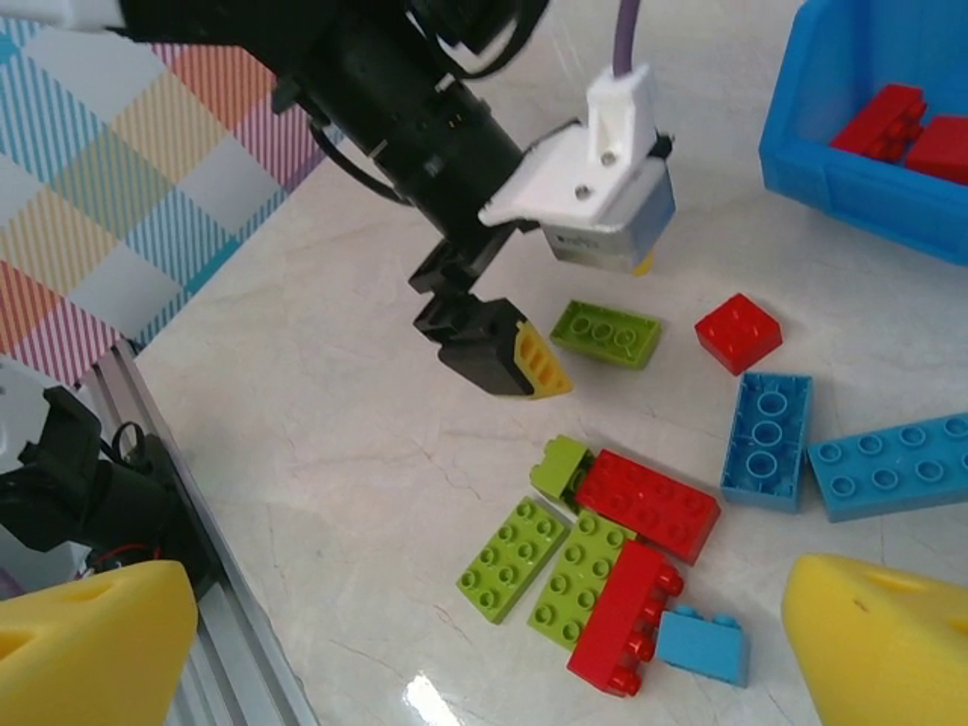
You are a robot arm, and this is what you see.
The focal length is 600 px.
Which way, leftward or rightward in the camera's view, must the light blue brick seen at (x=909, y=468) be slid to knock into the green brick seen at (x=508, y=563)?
leftward
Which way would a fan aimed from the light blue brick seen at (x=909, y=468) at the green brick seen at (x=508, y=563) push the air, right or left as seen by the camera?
left
